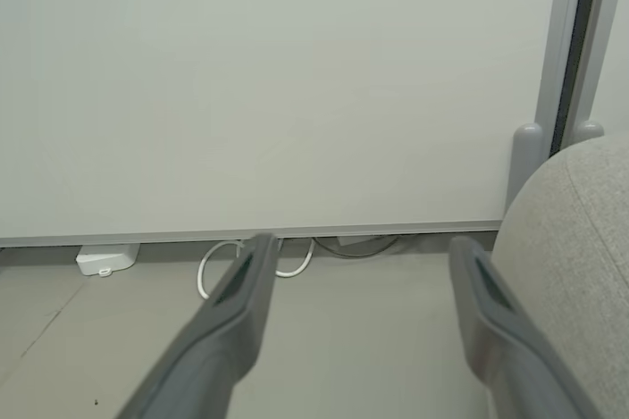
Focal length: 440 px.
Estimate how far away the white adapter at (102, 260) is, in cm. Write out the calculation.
Physical span ≈ 9.9 cm
Opposite edges: (76, 261), (135, 259)
Span in the image = √((135 − 76)² + (261 − 259)²) = 59 px
Depth = focal length × physical span / span in the image = 440 × 9.9 / 59 = 73.8 cm
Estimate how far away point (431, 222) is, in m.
0.71
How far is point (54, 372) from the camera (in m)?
0.61
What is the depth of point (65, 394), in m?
0.58
